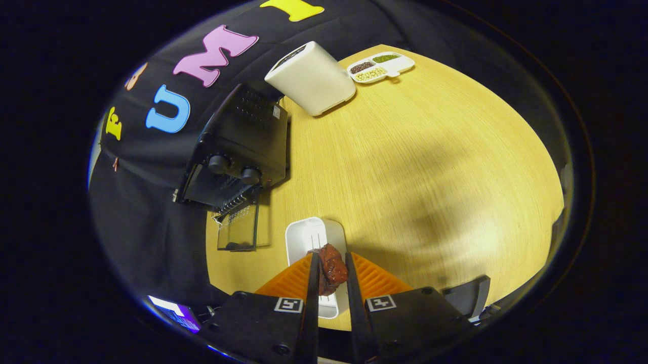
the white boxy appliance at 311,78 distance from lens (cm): 22.8
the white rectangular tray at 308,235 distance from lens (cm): 23.6
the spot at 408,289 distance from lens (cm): 7.3
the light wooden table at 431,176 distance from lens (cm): 16.9
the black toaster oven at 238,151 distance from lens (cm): 23.4
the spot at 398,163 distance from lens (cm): 20.2
